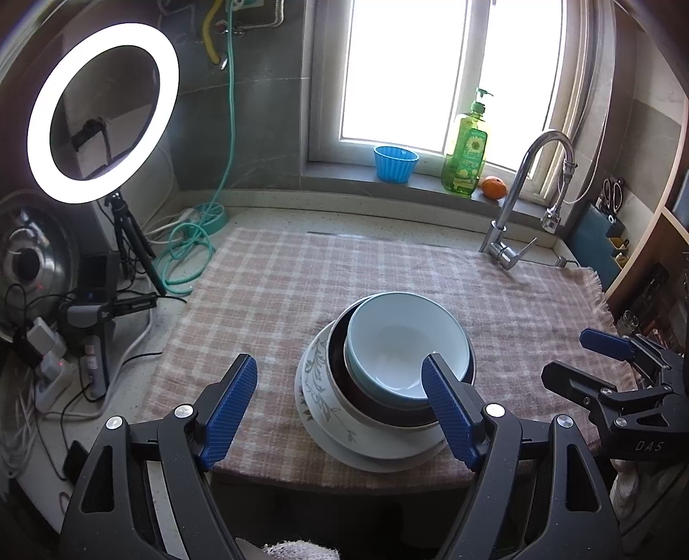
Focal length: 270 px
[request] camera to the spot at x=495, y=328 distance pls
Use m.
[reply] 0.378 m
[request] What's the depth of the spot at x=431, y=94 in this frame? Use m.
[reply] 0.527 m
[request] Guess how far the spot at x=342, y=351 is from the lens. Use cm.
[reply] 21.9 cm
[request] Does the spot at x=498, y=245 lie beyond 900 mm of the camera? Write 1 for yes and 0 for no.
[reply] 0
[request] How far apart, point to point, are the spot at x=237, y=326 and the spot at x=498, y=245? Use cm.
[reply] 51.3 cm
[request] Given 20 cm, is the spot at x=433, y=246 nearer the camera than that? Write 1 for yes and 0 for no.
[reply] 0
